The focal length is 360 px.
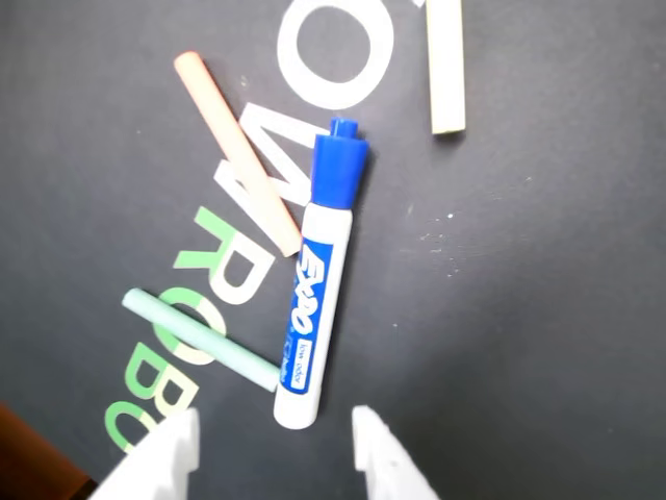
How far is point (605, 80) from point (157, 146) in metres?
0.160

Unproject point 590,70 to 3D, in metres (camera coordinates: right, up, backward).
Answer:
(0.077, 0.055, -0.106)

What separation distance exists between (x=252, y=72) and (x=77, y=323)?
15.9 cm

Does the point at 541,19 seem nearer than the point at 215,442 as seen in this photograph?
Yes

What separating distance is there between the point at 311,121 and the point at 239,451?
16.3 cm

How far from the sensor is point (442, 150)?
12.3cm

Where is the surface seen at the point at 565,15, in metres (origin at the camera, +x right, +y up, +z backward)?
(0.068, 0.070, -0.104)

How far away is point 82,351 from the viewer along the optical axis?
0.645 feet

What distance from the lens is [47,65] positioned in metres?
0.155

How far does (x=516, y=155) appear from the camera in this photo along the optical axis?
117 millimetres

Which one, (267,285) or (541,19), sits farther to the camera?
(267,285)

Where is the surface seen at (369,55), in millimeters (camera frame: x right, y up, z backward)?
(13, 66, -121)

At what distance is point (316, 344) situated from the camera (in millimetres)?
137

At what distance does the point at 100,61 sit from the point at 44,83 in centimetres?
3.4

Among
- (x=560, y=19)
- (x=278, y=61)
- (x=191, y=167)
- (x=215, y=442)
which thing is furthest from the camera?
(x=215, y=442)

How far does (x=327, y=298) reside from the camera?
0.430 feet

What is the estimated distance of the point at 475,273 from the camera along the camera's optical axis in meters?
0.131

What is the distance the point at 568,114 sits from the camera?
0.111 metres

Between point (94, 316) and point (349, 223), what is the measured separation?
5.86 inches

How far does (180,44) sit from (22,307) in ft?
0.560

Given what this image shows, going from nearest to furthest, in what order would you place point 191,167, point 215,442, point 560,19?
point 560,19 → point 191,167 → point 215,442

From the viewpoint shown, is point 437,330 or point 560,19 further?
point 437,330

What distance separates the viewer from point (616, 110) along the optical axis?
0.352 feet
